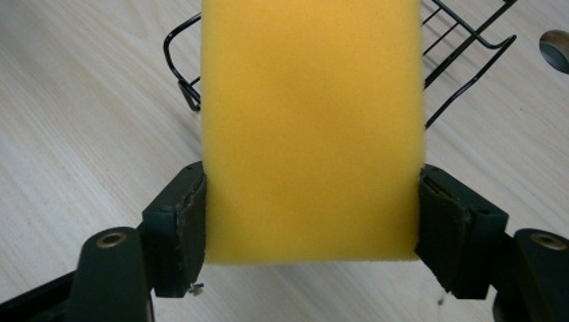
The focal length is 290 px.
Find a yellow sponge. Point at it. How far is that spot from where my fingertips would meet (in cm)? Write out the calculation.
Where the fingertips would meet: pixel (307, 177), depth: about 11.2 cm
Yellow sponge: pixel (313, 129), depth: about 8.8 cm
Forward = object depth - fingertip depth = 8.8 - 11.2 = -2.4 cm
Right of the fingertips: about 0.0 cm
Down from the fingertips: about -1.6 cm
Distance = sqrt(forward^2 + right^2 + down^2) = sqrt((-2.4)^2 + 0.0^2 + (-1.6)^2) = 2.9 cm
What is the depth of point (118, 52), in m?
0.23
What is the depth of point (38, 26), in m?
0.23
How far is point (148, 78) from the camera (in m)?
0.22
